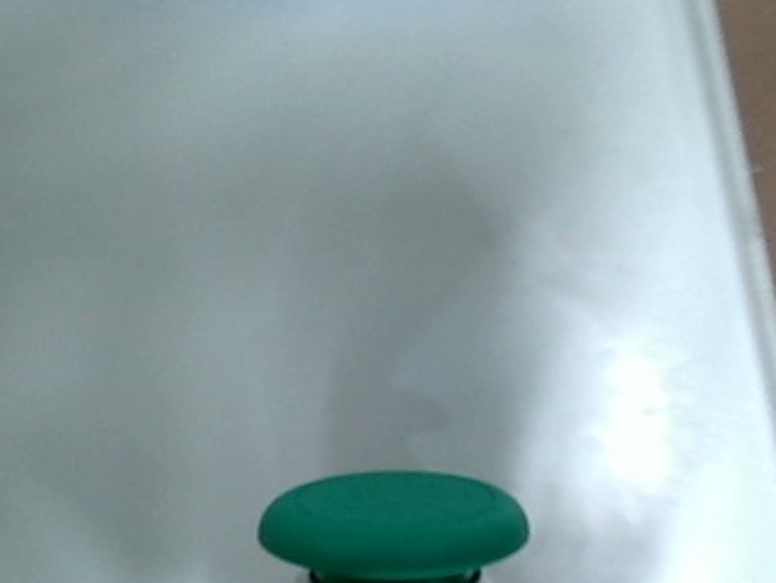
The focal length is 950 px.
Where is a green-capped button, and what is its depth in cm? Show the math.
Pixel: (367, 528)
Edges: (259, 529), (528, 529)
Apparent span = 528 - 259 = 269 px
Real span: about 4.0 cm
Distance = focal length * real span / apparent span = 950 * 4.0 / 269 = 14.1 cm
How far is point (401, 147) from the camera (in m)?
0.187
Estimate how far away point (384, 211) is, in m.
0.188
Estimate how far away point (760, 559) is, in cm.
19.8
